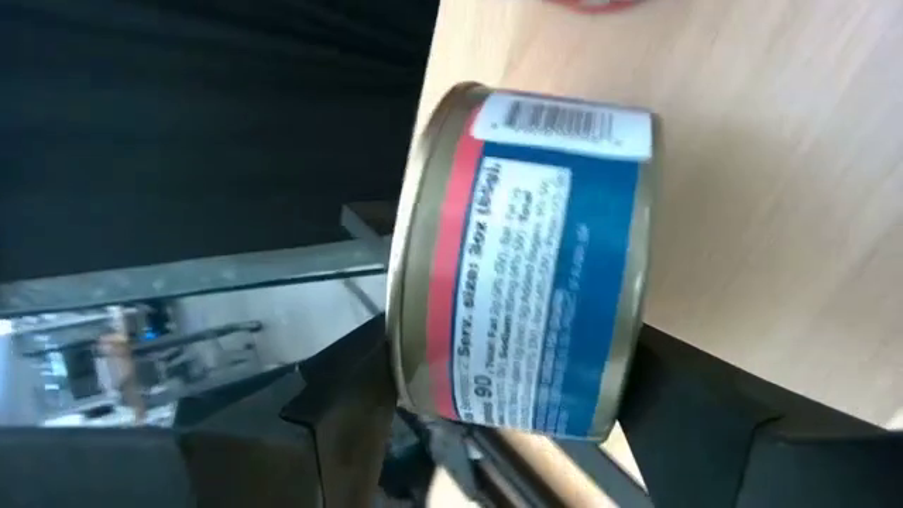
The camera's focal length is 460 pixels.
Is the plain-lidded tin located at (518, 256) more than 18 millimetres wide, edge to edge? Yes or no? yes
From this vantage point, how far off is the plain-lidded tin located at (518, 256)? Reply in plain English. Approximately 71 millimetres.
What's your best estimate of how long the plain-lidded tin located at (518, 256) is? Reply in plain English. 62 millimetres or so.
